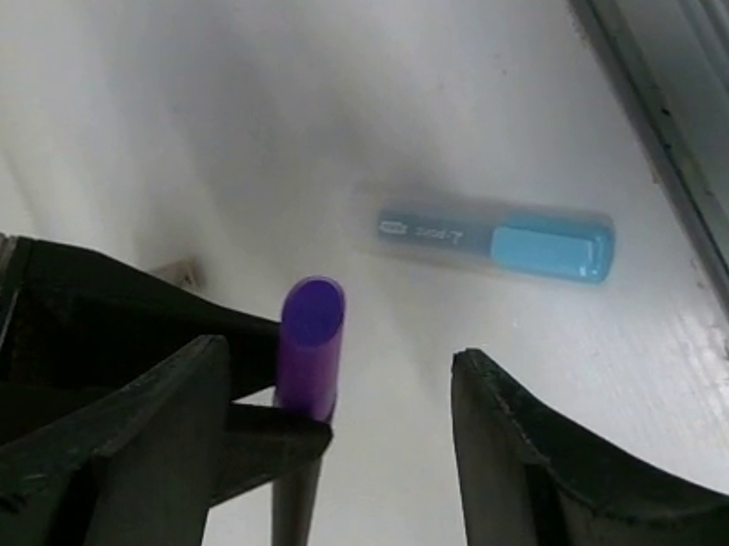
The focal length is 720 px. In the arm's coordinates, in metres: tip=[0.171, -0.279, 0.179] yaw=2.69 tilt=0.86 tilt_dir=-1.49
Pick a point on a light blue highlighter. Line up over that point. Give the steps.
Light blue highlighter: at (497, 239)
Spot straight below the gripper: (548, 267)
Gap right in the image ≈ -0.021 m
Gap up in the image ≈ 0.010 m
Image right, in the arm's axes = (cos(yaw), sin(yaw)) = (cos(2.69), sin(2.69)) = (-0.900, 0.436)
Image up, in the arm's axes = (-sin(yaw), cos(yaw)) = (-0.436, -0.900)
Move = gap right × image right + gap up × image up = -0.021 × (-0.900, 0.436) + 0.010 × (-0.436, -0.900) = (0.015, -0.018) m
Goal = tip + move = (0.171, -0.279) + (0.015, -0.018) = (0.186, -0.297) m
Length of the move = √(0.015² + (-0.018)²) = 0.023 m
Already lined up (within 0.02 m)? 0.023 ≥ 0.02, so no
